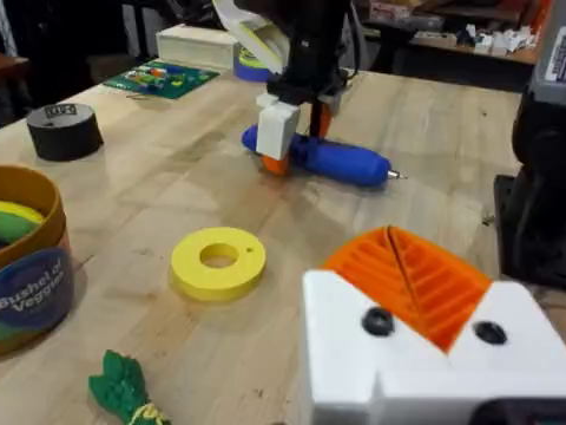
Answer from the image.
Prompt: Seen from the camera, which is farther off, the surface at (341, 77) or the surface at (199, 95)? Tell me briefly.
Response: The surface at (199, 95).

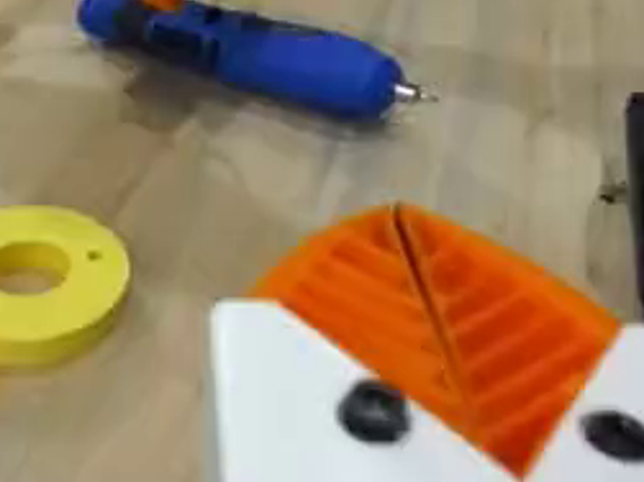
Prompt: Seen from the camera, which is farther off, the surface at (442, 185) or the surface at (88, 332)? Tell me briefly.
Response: The surface at (442, 185).

